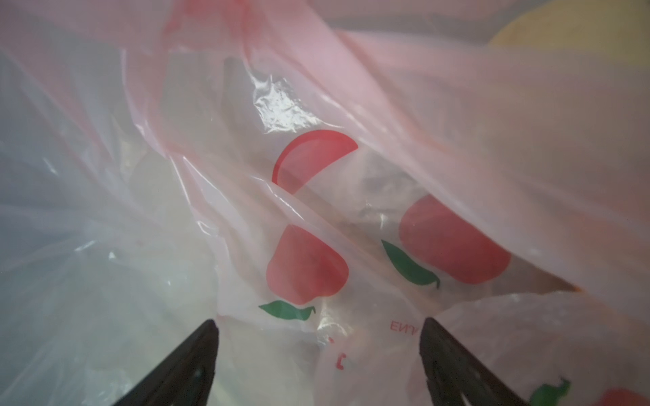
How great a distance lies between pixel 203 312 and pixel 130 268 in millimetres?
93

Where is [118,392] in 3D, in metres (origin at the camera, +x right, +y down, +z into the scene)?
(-0.185, 0.165, 0.208)

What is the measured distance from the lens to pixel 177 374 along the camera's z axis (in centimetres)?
6.7

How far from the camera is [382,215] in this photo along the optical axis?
147mm

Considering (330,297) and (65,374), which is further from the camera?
(65,374)

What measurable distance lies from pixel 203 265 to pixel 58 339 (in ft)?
0.683

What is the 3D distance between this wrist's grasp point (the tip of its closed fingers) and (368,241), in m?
0.068

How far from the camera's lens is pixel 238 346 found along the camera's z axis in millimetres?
175

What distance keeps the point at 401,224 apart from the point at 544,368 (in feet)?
0.310

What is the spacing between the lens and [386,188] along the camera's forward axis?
5.77 inches

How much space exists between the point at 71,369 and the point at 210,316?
0.184 m

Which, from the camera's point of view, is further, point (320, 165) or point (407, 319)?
point (320, 165)

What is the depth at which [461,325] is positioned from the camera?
126 mm

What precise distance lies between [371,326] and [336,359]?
0.032 metres

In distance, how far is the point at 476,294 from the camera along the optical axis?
5.00 inches

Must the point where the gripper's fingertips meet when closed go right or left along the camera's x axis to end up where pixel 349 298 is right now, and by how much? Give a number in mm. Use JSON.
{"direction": "right", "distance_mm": 20}

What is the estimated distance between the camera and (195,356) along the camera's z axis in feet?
0.251

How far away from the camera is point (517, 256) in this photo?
123mm

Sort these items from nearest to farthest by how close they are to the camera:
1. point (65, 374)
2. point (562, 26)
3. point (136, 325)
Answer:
1. point (562, 26)
2. point (136, 325)
3. point (65, 374)

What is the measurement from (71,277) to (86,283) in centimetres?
2.6

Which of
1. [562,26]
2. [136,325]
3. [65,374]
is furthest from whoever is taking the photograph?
[65,374]

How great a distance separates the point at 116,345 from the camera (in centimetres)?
21.5

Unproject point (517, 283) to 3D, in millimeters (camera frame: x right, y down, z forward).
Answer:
(106, 41, 122)

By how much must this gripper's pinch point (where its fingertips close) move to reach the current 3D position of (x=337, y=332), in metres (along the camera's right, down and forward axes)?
(0.012, 0.031, 0.056)

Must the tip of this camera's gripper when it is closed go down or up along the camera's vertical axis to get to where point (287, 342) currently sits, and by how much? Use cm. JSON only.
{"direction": "down", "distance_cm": 4.4}

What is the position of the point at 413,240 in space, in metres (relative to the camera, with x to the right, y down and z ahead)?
(0.058, 0.023, 0.140)

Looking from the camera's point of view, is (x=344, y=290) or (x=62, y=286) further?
(x=62, y=286)
